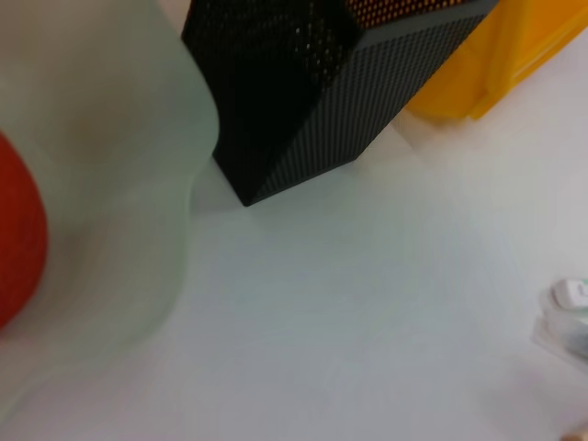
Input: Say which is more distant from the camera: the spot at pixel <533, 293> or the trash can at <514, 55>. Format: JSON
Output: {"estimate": "spot at pixel <533, 293>"}
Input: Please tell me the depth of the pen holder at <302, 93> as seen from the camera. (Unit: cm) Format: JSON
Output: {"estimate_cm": 18.7}
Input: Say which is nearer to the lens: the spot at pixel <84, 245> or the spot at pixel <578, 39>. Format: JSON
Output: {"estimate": "spot at pixel <84, 245>"}
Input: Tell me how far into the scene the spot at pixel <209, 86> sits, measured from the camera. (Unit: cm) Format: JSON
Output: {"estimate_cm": 22.9}
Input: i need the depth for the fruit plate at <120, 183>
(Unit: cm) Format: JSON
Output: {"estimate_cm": 21.9}
